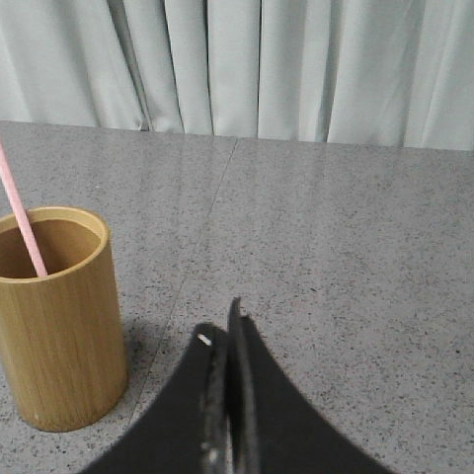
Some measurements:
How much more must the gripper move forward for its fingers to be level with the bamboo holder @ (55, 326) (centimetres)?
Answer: The bamboo holder @ (55, 326) is 14.4 cm ahead.
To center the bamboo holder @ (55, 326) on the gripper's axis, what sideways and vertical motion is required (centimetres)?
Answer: It's 9.6 cm to the left and 8.2 cm down.
